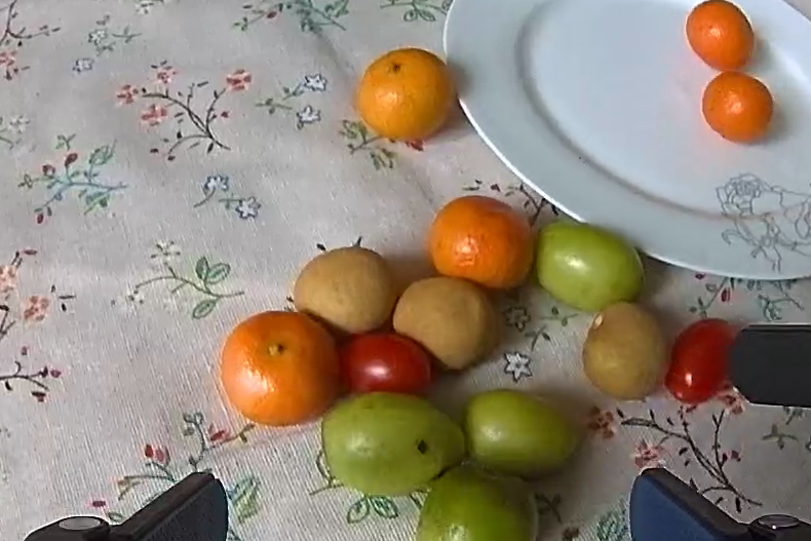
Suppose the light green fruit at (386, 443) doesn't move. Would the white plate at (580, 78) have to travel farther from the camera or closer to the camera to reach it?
Closer.
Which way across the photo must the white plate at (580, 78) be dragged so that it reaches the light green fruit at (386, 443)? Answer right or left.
Left.
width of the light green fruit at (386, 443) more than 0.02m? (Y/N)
Y.
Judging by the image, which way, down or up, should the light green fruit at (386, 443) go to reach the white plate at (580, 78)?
Up.
